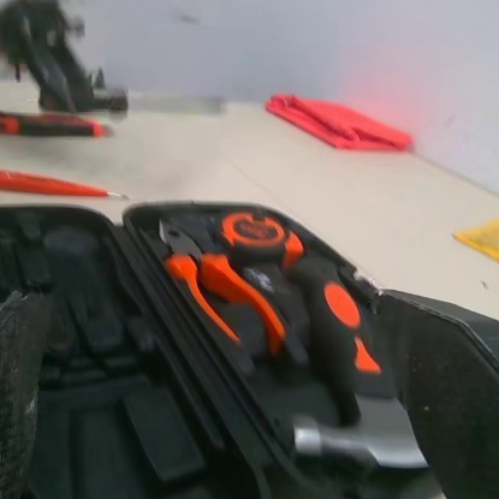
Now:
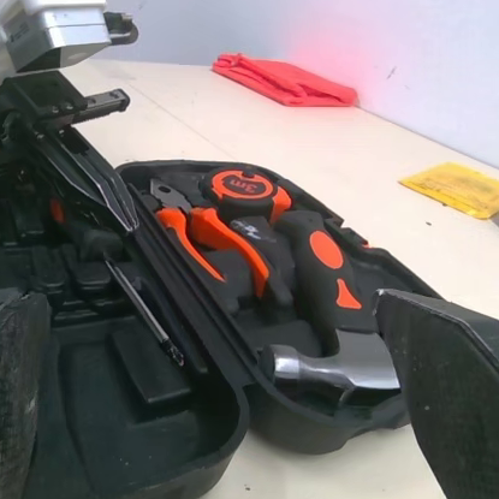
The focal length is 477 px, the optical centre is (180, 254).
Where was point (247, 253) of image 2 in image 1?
[260, 306]
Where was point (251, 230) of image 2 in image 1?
[264, 280]
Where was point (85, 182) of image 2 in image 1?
moved
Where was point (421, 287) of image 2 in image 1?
hidden
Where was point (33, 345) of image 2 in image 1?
on the gripper
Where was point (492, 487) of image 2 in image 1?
on the gripper
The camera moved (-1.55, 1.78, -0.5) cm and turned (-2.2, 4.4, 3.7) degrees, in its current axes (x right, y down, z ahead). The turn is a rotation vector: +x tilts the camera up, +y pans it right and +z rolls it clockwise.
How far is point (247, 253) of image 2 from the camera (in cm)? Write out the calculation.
Same point in image 1: (260, 306)
Lens distortion: small
With the camera's turn undone = (260, 306) rotated by (2.2, -4.4, -3.7) degrees = (225, 283)
Disparity in y = 283 − 253 = 30 px
Pixels from centre = 283 − 254 = 29 px
Depth = (focal length × move down − pixels from centre × move ahead) ÷ disparity = (477 × 1.78 − 29 × (-0.5)) ÷ 30 = (849.06 − (-14.5)) ÷ 30 = 863.56 ÷ 30 = 28.8 cm
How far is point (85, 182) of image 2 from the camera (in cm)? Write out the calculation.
Same point in image 1: it moved, so can't triangulate
Depth by eye ≈ 24.4 cm
